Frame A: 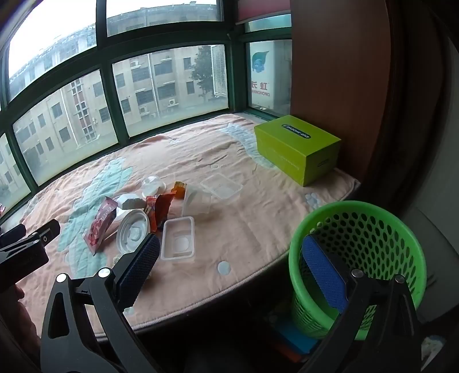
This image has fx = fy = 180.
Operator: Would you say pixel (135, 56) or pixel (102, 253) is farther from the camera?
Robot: pixel (135, 56)
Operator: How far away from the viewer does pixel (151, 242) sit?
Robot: roughly 98 mm
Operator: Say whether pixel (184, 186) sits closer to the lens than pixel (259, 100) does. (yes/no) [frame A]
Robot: yes
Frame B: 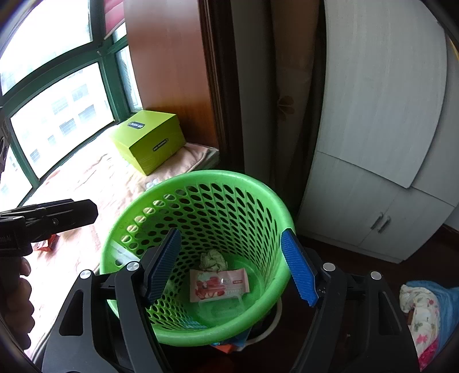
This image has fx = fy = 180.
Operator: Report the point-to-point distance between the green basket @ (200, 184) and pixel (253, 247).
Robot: roughly 165 mm
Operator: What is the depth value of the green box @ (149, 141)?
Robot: roughly 358 mm
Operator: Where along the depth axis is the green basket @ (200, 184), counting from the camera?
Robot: roughly 321 mm
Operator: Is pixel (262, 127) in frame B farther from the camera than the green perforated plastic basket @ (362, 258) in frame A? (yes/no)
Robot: yes
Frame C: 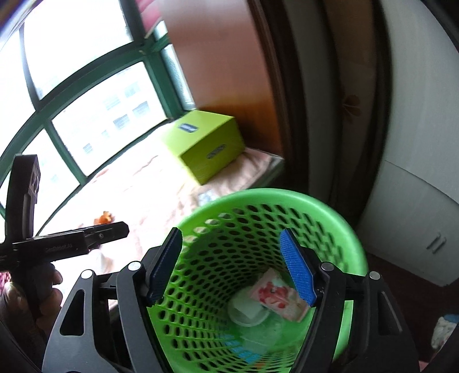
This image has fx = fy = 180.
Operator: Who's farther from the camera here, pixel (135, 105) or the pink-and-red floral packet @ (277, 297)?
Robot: pixel (135, 105)
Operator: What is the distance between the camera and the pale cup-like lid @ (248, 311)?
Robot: roughly 306 mm
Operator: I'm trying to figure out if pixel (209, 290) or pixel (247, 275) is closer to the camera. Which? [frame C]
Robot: pixel (209, 290)
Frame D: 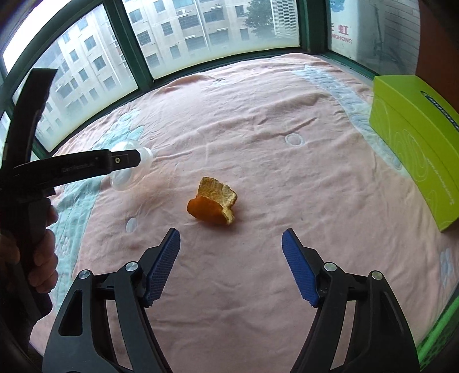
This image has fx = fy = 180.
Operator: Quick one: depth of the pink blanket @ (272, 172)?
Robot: roughly 194 mm
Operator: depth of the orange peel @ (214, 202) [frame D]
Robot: roughly 158 mm
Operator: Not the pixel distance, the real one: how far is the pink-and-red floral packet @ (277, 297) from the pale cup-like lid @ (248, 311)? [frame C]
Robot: roughly 73 mm
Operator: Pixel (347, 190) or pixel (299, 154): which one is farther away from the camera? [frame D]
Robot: pixel (299, 154)
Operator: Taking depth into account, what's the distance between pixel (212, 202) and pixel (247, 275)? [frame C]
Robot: roughly 202 mm
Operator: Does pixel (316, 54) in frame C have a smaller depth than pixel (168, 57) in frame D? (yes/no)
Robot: yes
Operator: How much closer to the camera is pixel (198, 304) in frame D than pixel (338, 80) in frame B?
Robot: 212 mm
